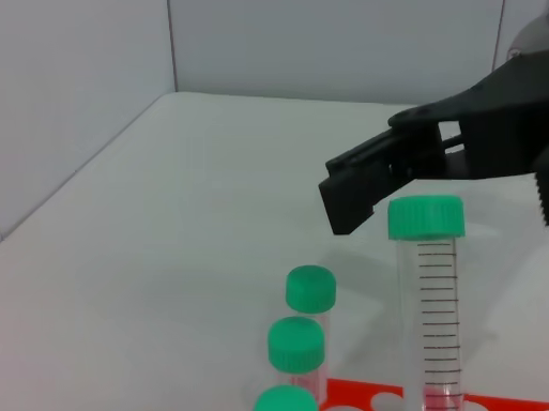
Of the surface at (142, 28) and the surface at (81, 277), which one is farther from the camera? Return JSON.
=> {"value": "surface at (142, 28)"}
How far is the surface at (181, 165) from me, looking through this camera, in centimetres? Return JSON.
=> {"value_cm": 61.4}
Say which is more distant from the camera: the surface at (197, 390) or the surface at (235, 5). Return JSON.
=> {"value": "surface at (235, 5)"}
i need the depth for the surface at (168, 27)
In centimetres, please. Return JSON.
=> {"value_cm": 76.5}
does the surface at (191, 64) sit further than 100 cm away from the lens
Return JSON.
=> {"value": false}
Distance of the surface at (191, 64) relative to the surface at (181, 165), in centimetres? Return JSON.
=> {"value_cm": 22.2}
